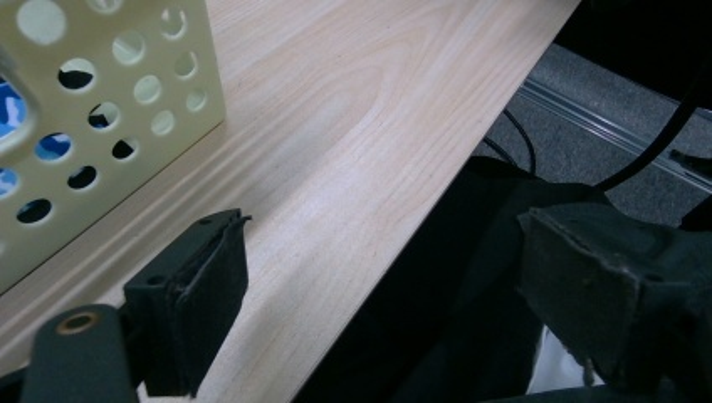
Any idea how far the spot at pixel (465, 214) is from the spot at pixel (150, 200)? (Unit: centimetres)
Answer:
21.9 cm
Any idea how far the spot at pixel (496, 51) is from the spot at pixel (684, 202)? (Unit: centimetres)
Answer:
113.1 cm
Any idea how far the spot at pixel (306, 89) is from the spot at pixel (140, 39)? (Unit: centimetres)
Answer:
8.1 cm
So how far away from us is the spot at pixel (496, 51) in this picture? (Unit: centimetres)
Answer:
20.5 cm
Camera-wise, the spot at pixel (306, 89) or the spot at pixel (150, 200), which is closer?
Answer:
The spot at pixel (150, 200)
At what distance from the camera does the spot at pixel (465, 214) appear? (Unit: centimetres)
Answer:
28.2 cm
